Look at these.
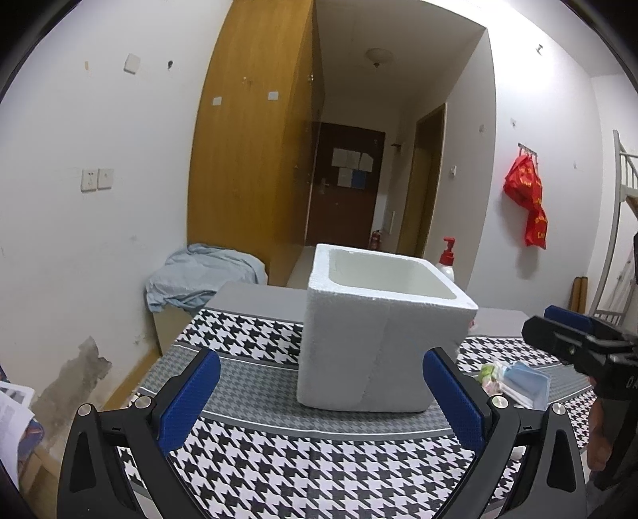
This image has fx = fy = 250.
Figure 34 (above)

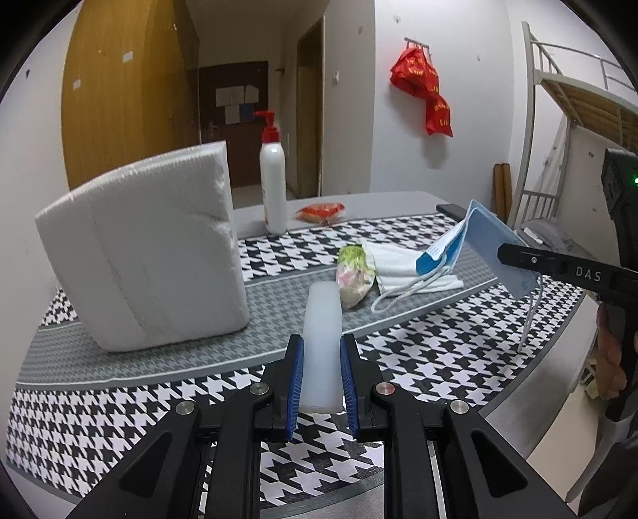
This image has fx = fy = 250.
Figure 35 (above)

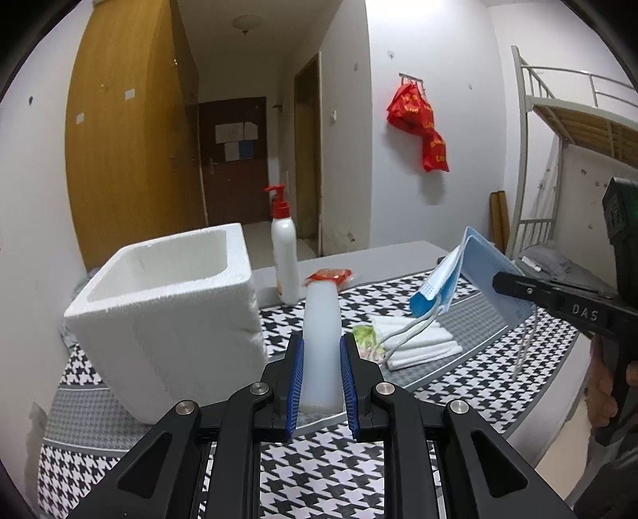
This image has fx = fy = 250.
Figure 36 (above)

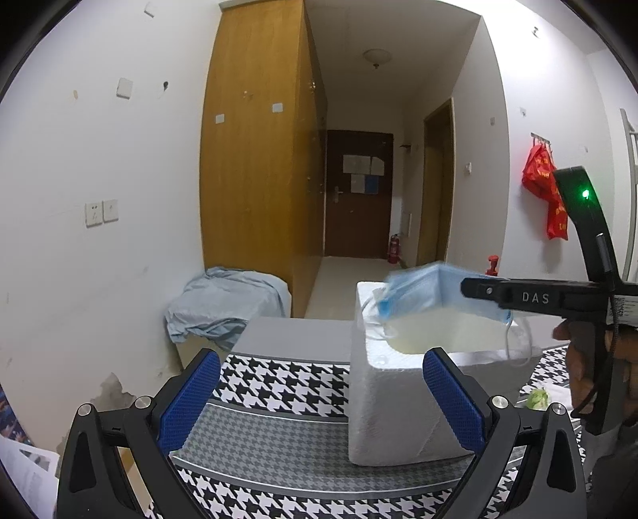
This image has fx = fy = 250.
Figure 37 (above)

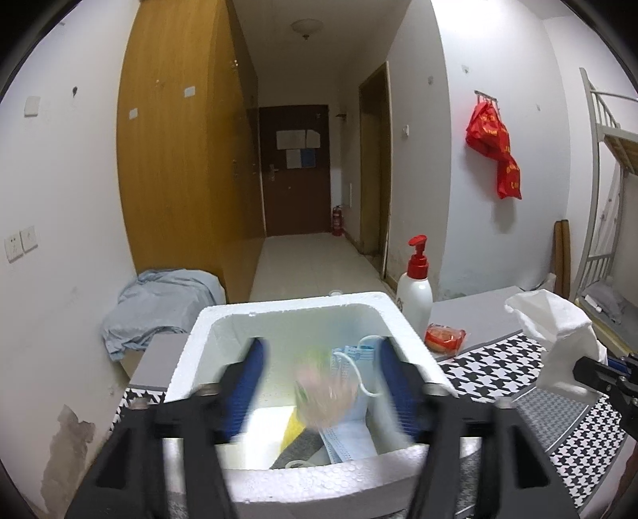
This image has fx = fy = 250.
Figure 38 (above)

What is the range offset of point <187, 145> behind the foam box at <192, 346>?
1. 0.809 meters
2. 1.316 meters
1. 0.809 meters
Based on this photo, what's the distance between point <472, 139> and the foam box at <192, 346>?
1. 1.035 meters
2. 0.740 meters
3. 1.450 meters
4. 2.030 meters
3. 1.450 meters
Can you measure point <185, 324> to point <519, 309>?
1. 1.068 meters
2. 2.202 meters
1. 1.068 meters
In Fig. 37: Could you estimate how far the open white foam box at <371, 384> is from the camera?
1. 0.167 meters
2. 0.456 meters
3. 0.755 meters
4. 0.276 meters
1. 0.167 meters
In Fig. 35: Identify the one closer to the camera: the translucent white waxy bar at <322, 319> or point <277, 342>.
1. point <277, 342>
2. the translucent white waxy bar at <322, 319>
2. the translucent white waxy bar at <322, 319>
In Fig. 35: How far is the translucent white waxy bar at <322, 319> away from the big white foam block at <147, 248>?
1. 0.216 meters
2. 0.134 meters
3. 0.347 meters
2. 0.134 meters
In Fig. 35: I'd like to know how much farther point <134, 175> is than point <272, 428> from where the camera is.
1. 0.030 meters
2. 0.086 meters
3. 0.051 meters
3. 0.051 meters
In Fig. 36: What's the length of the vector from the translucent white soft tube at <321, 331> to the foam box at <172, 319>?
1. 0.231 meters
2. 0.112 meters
2. 0.112 meters
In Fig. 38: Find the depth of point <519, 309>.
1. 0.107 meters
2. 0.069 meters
1. 0.107 meters
